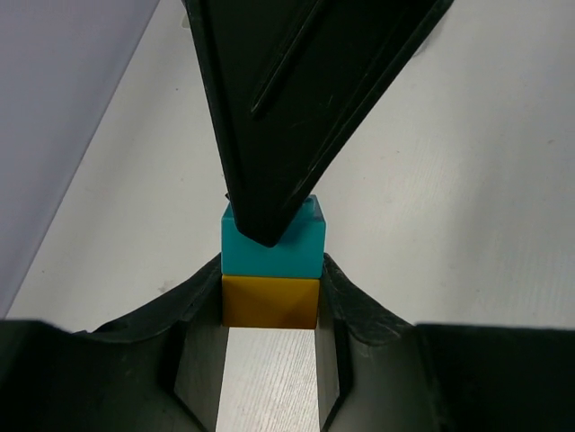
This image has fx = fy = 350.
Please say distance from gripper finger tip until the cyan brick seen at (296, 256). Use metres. 0.04 metres
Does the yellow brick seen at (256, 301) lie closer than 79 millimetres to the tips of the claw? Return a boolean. true
